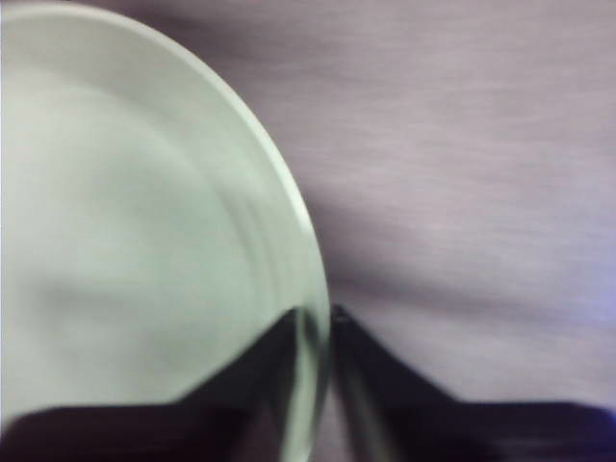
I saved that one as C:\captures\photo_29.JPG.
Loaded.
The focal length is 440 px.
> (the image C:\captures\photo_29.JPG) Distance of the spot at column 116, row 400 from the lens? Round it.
Estimated at 16 centimeters.
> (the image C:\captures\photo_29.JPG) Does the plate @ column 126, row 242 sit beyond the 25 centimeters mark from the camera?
nope
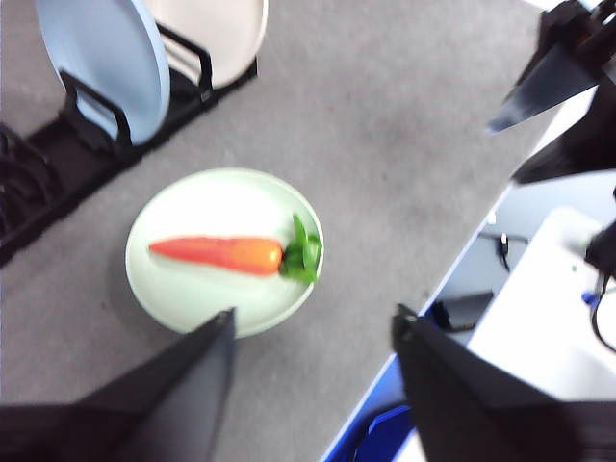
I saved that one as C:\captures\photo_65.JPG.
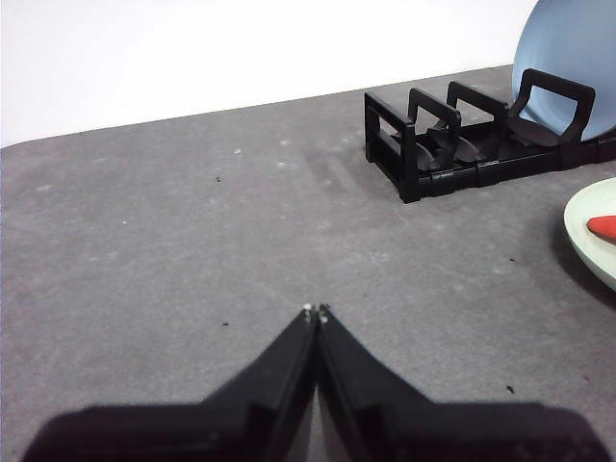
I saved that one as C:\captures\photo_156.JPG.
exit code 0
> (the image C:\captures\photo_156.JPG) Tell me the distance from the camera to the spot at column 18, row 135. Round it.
Approximately 69 centimeters.
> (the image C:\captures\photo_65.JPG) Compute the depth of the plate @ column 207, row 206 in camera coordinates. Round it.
Its depth is about 50 centimeters.
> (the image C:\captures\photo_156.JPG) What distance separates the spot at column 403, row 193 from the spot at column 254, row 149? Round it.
It's about 24 centimeters.
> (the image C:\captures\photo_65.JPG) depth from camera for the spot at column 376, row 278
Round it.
Looks like 48 centimeters.
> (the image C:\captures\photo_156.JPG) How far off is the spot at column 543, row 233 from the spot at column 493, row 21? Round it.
They're about 60 centimeters apart.
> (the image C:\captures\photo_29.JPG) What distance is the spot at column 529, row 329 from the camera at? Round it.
15 centimeters.
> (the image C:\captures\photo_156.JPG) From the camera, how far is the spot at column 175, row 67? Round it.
Around 70 centimeters.
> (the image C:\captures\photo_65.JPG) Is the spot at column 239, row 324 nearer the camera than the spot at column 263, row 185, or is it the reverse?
The spot at column 239, row 324 is the nearer one.
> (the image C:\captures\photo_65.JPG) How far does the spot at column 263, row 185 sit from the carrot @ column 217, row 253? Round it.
About 10 centimeters.
